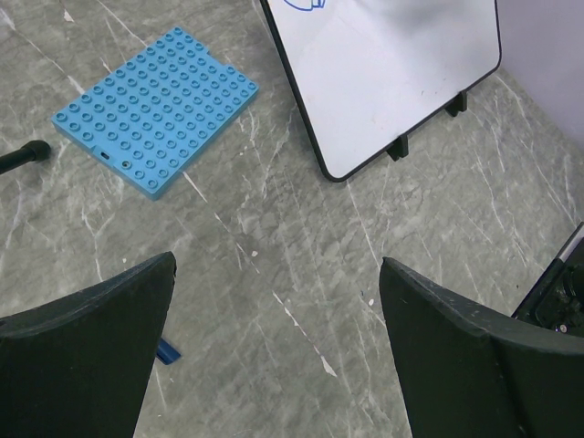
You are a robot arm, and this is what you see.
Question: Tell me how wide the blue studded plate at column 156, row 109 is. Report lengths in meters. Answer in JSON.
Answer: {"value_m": 0.131}

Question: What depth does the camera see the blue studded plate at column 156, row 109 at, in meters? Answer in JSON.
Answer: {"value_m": 0.387}

